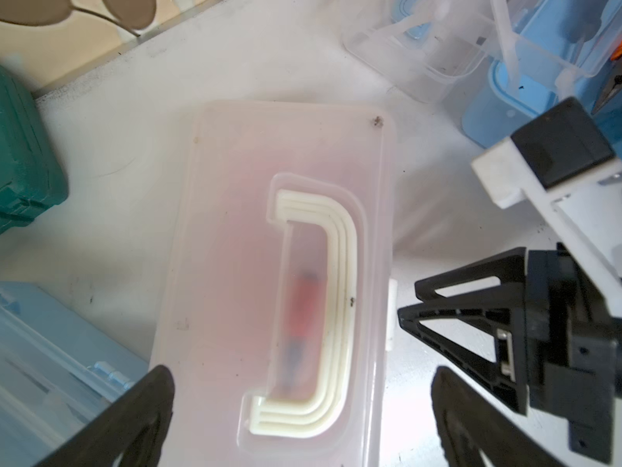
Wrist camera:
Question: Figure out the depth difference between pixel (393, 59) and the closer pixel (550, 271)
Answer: About 16.4 centimetres

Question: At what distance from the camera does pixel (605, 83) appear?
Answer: About 27.9 centimetres

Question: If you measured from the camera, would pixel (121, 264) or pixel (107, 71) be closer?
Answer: Pixel (121, 264)

